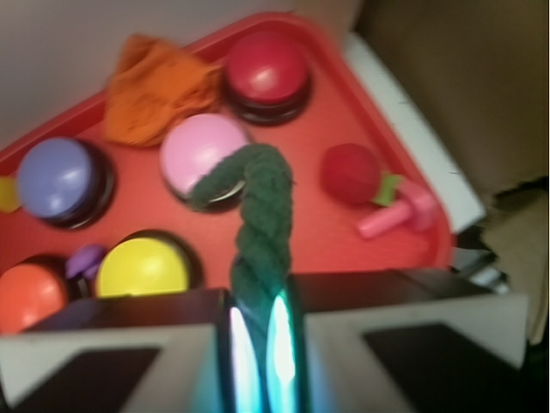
Q1. Quick one: depth of the surface at (210, 273) (inches)? Tell me briefly.
A1. Seen from the camera, the surface at (210, 273) lies at a depth of 9.7 in.

Q2. How far is the surface at (378, 94) to the surface at (332, 40) (inches)? Tell me briefly.
A2. The distance separating the surface at (378, 94) and the surface at (332, 40) is roughly 2.8 in.

Q3. is the camera less than 16 in away from the surface at (378, 94)
A3. yes

Q4. I'd like the distance from the camera to the surface at (168, 258). (Unit: inches) Tell me briefly.
A4. The surface at (168, 258) is at a depth of 8.5 in.

Q5. Is the surface at (491, 53) at less than 4 in from the camera?
A5. no

